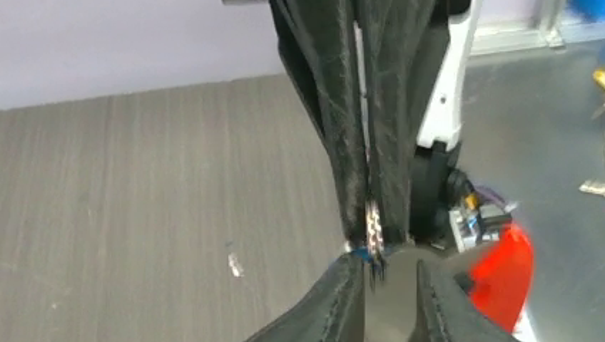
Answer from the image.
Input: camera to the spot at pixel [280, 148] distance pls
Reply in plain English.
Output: As far as I can tell, the spot at pixel [280, 148] is 749 mm from the camera.
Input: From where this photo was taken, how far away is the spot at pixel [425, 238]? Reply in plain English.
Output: The distance from the camera to the spot at pixel [425, 238] is 606 mm.
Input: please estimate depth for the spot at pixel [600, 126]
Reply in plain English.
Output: The distance between the lens and the spot at pixel [600, 126] is 712 mm.
